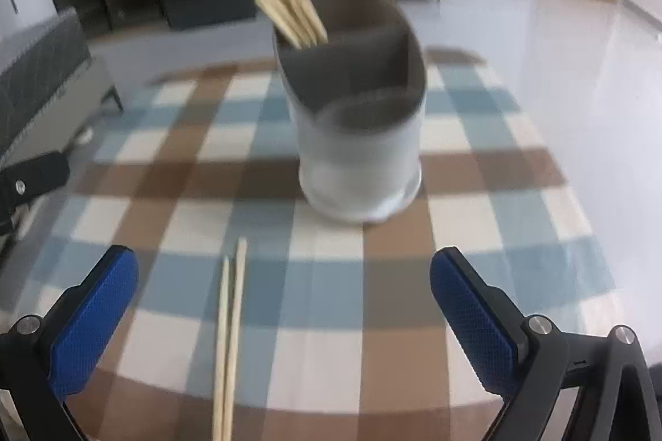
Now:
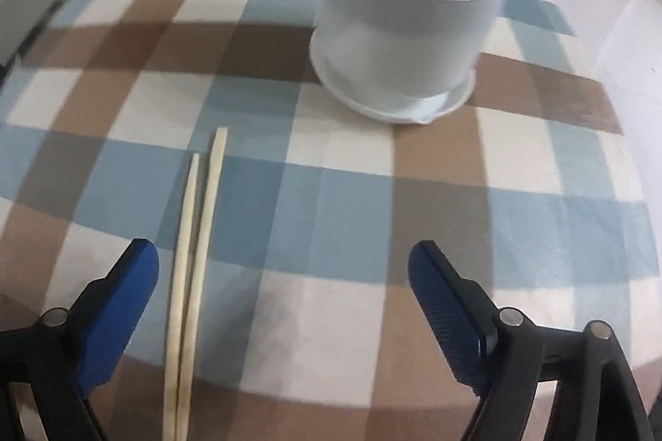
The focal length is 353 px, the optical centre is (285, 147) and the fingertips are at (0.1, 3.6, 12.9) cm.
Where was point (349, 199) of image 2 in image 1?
[334, 279]
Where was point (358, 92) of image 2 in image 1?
[336, 202]
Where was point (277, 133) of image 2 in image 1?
[281, 239]
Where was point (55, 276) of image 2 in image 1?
[126, 348]
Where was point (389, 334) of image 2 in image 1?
[368, 364]
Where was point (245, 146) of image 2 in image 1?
[260, 250]
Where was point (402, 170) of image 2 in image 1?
[370, 255]
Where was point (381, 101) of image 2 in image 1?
[352, 207]
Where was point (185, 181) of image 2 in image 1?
[220, 277]
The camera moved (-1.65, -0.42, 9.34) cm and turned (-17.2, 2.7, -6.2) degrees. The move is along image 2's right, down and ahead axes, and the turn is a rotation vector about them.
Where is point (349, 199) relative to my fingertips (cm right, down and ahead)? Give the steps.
Match in image 1: (334, 279)
Lens distortion: small
Without the rotation = (334, 279) rotated by (17.2, -2.7, 6.2) degrees = (306, 170)
Disparity in x = 306 - 349 = -43 px
Pixels from centre = 306 - 285 = 21 px
Depth = (focal length * move right - pixels from centre * move ahead) / disparity = (353 * (-1.65) - 21 * 9.34) / (-43) = (-582.45 - 196.14) / (-43) = -778.59 / (-43) = 18.1 cm
Right of the camera ≈ 3.4 cm
Down from the camera ≈ 2.8 cm
From the fingertips = (right, down, depth) - fingertips = (3.4, 2.8, 18.1) - (0.1, 3.6, 12.9) = (3.3, -0.8, 5.2) cm
Between the fingers? no
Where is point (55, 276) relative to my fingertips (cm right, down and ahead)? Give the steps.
Match in image 1: (126, 348)
Lens distortion: too large to triangulate
Depth ≈ 16.4 cm
Right of the camera ≈ -13.5 cm
Down from the camera ≈ 7.6 cm
From the fingertips = (right, down, depth) - fingertips = (-13.5, 7.6, 16.4) - (0.1, 3.6, 12.9) = (-13.6, 4.0, 3.5) cm
Between the fingers? no
